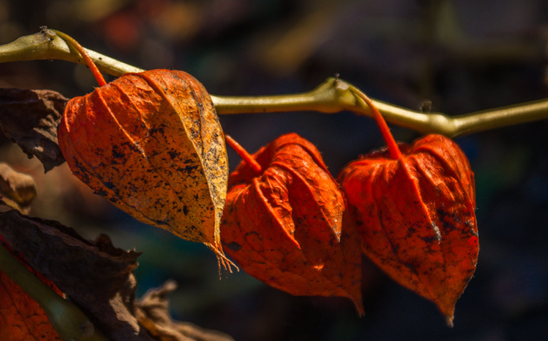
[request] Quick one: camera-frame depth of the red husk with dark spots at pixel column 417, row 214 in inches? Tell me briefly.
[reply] About 7.8 in.
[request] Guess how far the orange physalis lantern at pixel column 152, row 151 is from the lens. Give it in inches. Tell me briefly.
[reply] Roughly 7.3 in from the viewpoint.
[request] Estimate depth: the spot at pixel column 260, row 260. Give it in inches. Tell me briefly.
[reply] Roughly 7.9 in.
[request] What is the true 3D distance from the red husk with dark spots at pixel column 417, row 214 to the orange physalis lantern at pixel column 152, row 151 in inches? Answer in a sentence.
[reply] That's roughly 2.6 in.
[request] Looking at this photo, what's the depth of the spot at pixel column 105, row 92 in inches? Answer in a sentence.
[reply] It's 7.3 in away.
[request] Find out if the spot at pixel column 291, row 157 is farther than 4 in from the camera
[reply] yes
